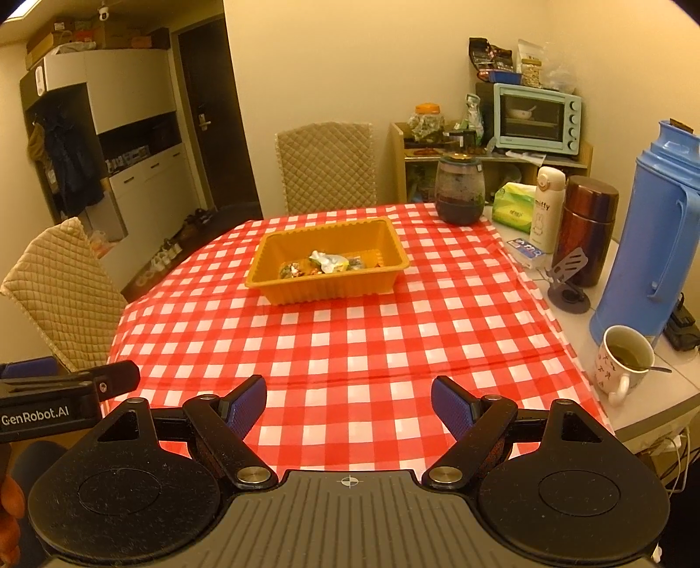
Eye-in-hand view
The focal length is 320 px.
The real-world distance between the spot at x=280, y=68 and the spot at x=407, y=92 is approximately 0.64 metres.
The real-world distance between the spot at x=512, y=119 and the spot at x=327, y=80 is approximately 0.89 metres.
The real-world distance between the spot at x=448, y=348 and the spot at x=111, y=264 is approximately 2.42 metres.
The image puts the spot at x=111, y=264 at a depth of 1.93 metres.
